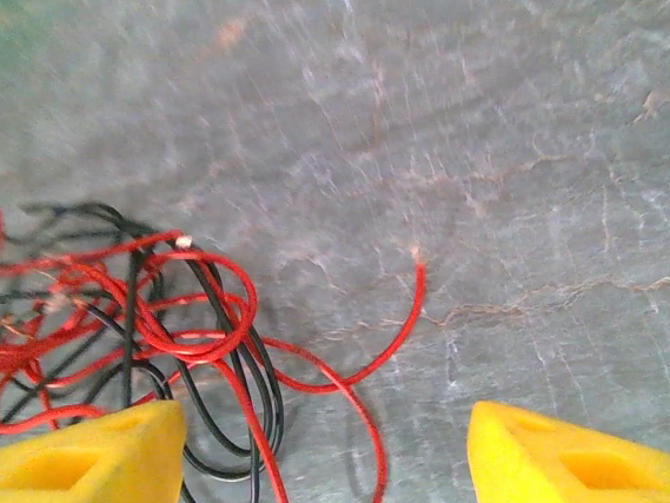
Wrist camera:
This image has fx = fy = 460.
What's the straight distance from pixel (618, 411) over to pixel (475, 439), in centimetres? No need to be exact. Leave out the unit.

11

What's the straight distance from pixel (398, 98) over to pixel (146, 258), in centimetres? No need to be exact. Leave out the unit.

13

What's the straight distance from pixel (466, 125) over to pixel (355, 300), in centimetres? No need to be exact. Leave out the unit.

9

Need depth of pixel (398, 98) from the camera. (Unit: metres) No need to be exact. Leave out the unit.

0.21

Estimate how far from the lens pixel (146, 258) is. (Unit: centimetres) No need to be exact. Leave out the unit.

20

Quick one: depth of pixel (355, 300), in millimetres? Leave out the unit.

195

